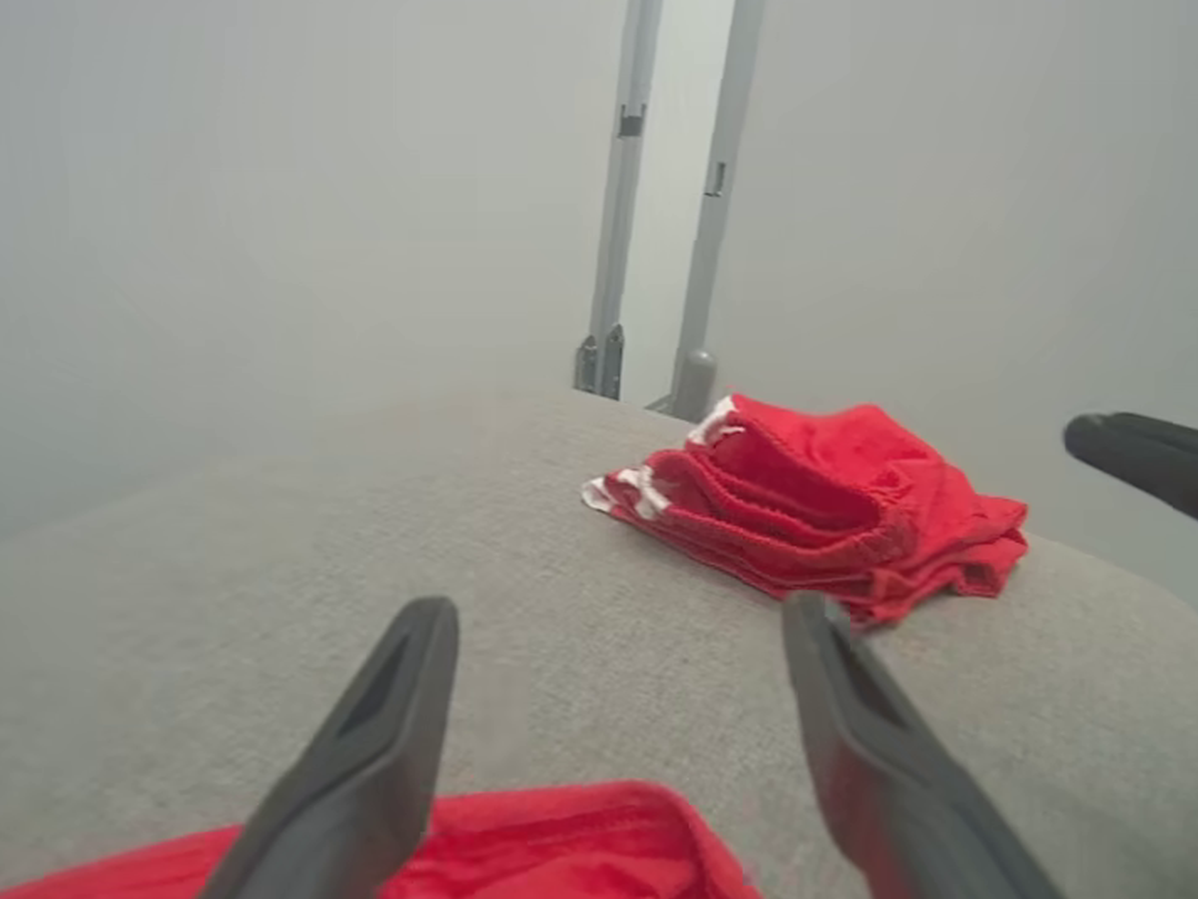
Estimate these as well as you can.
will need to grip the red cloth seen at column 810, row 503, how wide is it
Give it in millimetres. Digits only. Answer: 154
